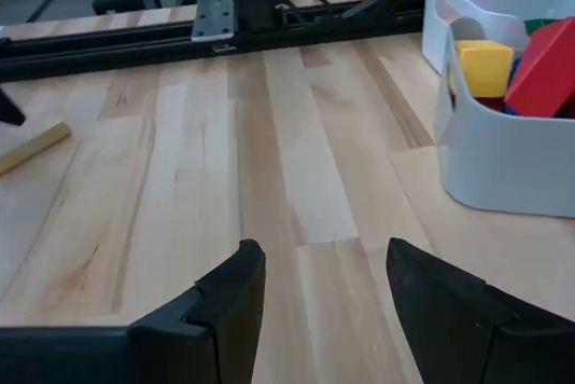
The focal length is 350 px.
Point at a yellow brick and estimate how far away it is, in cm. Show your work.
Location: (486, 57)
Edges: (484, 40), (484, 96)
Size in the image = 96 - 40 = 56 px
Real size ≈ 3.8 cm
Depth = focal length · real size / size in the image = 350 · 3.8 / 56 = 23.8 cm
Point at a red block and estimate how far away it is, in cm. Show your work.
Location: (564, 52)
Edges: (526, 47), (574, 89)
Size in the image = √((574 - 526)² + (89 - 47)²) = 64 px
Real size ≈ 3.9 cm
Depth = focal length · real size / size in the image = 350 · 3.9 / 64 = 21.3 cm
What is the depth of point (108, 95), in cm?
37.9
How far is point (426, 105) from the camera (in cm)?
33.3
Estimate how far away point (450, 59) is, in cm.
23.8
